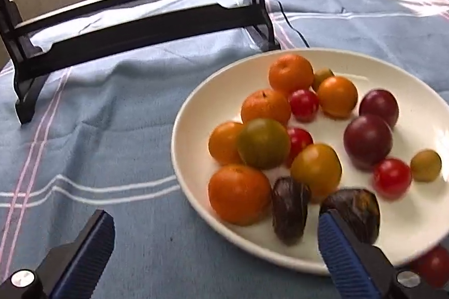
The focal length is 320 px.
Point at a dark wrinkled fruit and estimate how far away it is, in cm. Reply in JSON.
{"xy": [290, 195], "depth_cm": 18.0}
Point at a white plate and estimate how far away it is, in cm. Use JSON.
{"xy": [416, 221], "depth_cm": 19.0}
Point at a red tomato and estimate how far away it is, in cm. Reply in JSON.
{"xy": [390, 176], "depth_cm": 20.0}
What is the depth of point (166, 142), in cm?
30.0
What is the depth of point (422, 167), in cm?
20.8
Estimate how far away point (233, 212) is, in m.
0.196
